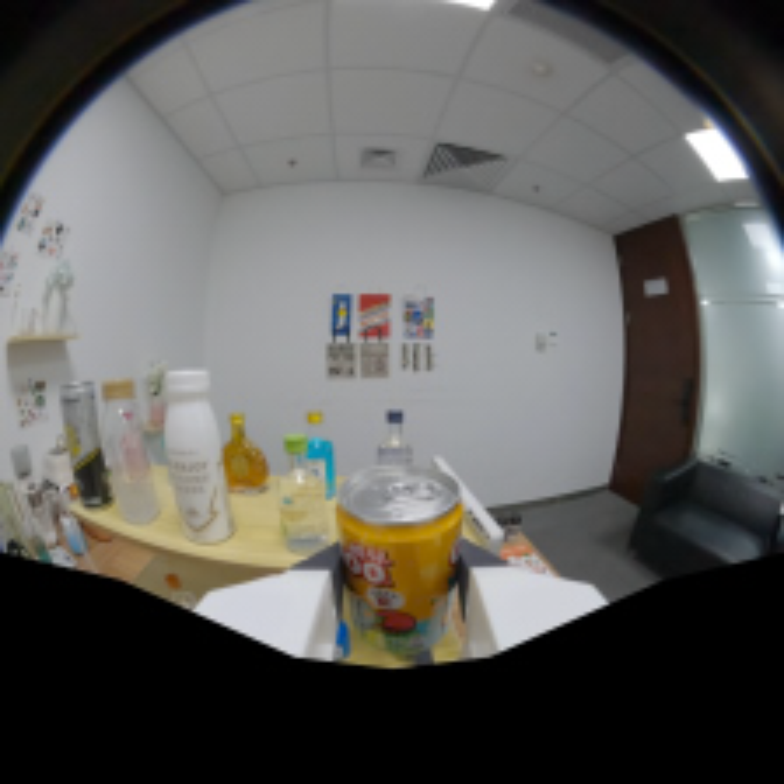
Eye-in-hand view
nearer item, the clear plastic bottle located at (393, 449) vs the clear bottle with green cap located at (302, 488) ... clear bottle with green cap
